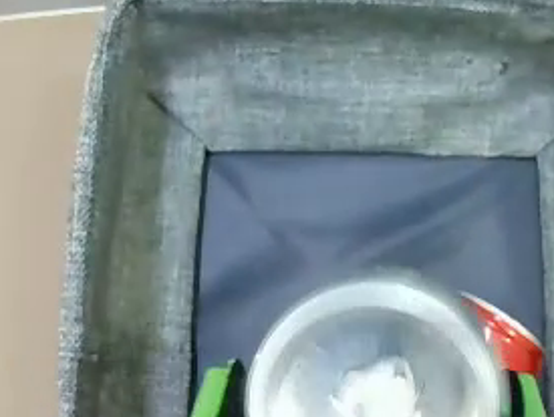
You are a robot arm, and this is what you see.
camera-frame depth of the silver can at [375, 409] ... 12.5 centimeters.
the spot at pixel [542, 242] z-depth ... 33.0 centimeters.
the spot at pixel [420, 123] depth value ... 34.7 centimeters.
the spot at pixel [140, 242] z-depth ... 32.0 centimeters.
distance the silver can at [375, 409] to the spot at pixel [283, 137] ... 24.2 centimeters.
